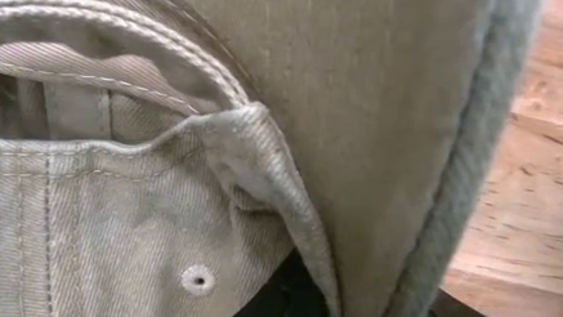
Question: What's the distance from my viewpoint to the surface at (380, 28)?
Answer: 2.7in.

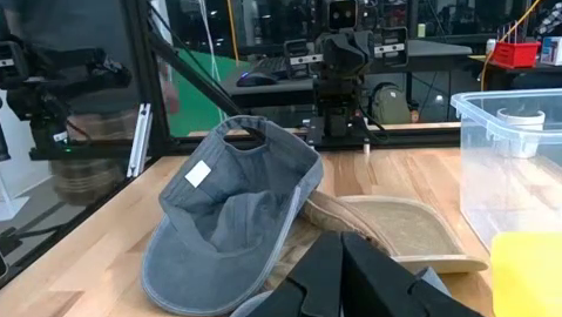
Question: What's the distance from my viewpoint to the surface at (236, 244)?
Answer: 16.6in.

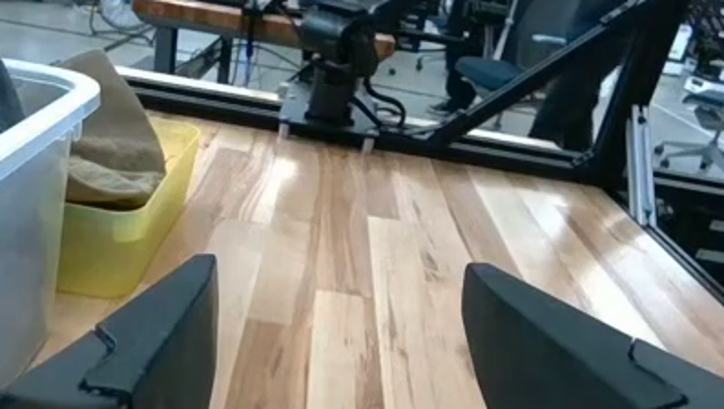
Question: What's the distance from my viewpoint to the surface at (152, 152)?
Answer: 19.5in.

